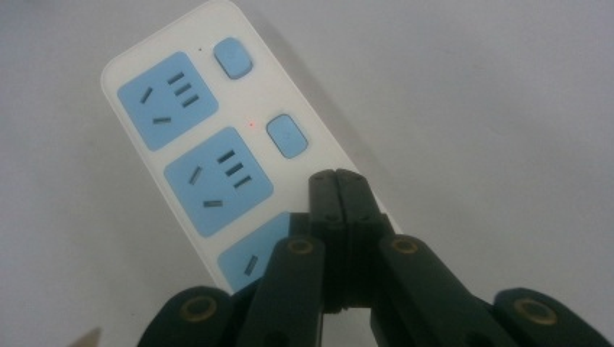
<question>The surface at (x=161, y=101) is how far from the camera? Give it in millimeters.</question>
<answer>About 132 millimeters.</answer>
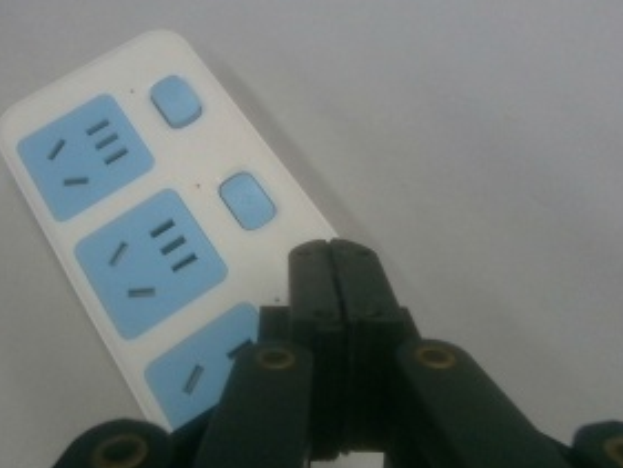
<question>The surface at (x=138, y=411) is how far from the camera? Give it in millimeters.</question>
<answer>About 147 millimeters.</answer>
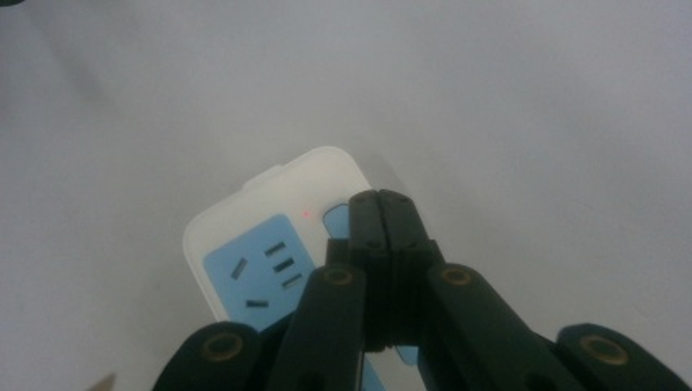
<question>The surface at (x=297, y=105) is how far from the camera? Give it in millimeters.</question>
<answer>About 164 millimeters.</answer>
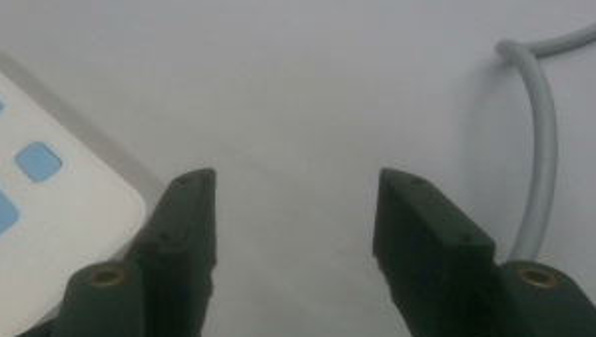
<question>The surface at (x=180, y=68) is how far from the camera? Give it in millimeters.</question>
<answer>About 216 millimeters.</answer>
